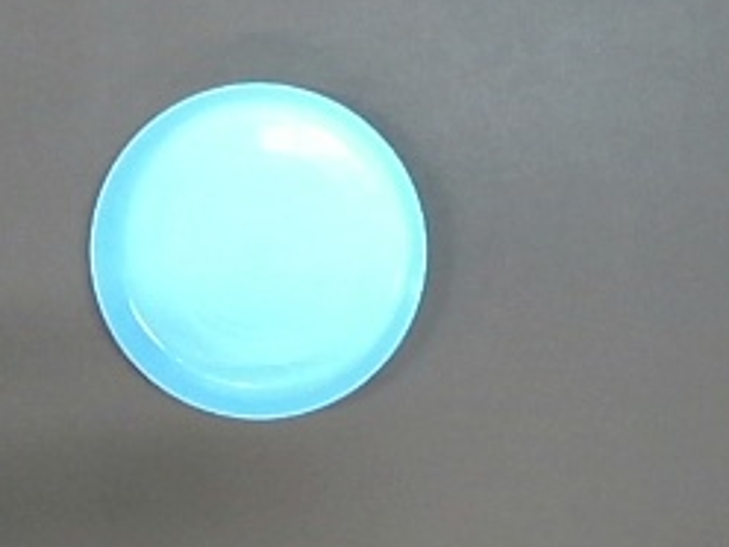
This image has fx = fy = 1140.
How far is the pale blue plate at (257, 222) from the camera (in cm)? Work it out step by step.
Real size ≈ 18.6 cm
Edges: (258, 83), (258, 419)
Size in pixels = 419 − 83 = 336 px
Distance from the camera = focal length × real size / size in pixels = 1140 × 18.6 / 336 = 63.1 cm
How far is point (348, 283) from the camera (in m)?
0.639
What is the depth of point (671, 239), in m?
0.633
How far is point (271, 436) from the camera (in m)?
0.648
